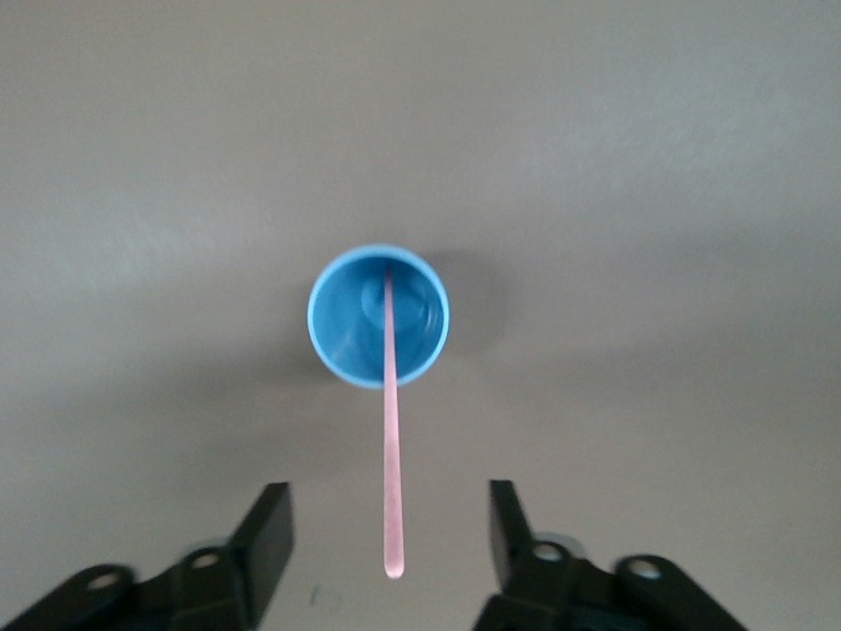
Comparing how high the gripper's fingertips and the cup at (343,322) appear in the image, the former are lower.
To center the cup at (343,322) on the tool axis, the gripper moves 4.1 centimeters to the left and 3.6 centimeters up.
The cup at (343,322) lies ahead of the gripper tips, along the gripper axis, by 18.1 centimeters.
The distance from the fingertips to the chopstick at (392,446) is 6.1 centimeters.
